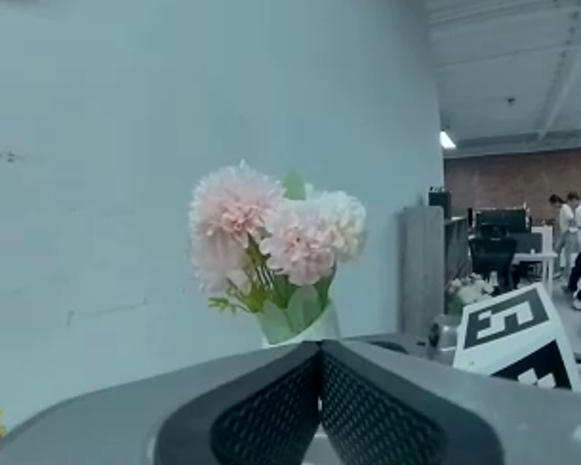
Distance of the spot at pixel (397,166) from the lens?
Looks like 84.9 cm.
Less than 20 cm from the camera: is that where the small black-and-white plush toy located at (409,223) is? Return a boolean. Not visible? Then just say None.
None
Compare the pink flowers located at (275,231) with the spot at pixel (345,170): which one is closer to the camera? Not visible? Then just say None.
the pink flowers located at (275,231)
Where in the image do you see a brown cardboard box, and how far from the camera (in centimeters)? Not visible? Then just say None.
None
